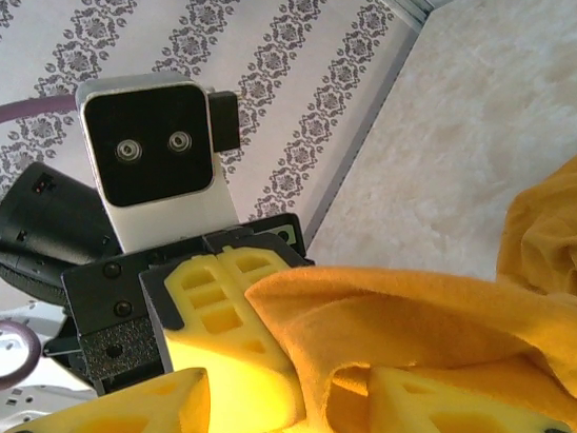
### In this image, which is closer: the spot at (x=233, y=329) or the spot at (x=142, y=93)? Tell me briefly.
Closer: the spot at (x=233, y=329)

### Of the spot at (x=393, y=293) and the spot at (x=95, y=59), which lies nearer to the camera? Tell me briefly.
Pretty sure it's the spot at (x=393, y=293).

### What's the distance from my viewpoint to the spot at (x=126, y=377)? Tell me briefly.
The camera is 161 mm from the spot at (x=126, y=377).

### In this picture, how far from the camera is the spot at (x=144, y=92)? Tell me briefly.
Approximately 139 mm.

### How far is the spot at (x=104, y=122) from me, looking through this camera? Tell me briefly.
Close to 137 mm.

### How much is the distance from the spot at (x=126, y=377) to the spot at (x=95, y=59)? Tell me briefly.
Approximately 641 mm.

